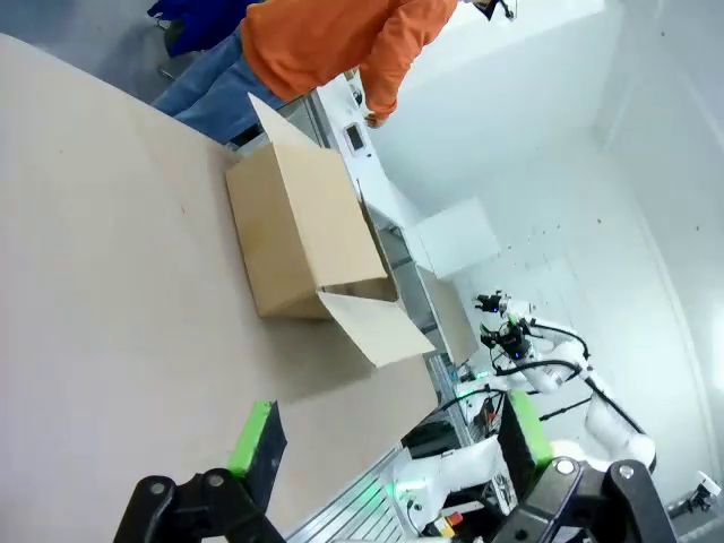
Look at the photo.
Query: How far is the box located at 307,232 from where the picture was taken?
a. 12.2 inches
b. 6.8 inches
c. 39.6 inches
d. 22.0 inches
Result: d.
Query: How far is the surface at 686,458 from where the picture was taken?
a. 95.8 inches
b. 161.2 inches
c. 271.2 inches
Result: a.
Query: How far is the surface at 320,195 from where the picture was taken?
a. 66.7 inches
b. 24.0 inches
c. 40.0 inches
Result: b.
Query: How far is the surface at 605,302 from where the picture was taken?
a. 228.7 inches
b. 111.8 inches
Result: b.
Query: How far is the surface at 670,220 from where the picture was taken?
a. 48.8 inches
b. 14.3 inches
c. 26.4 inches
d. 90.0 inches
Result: d.
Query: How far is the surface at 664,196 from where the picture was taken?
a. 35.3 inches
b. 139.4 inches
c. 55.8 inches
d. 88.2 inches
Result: d.
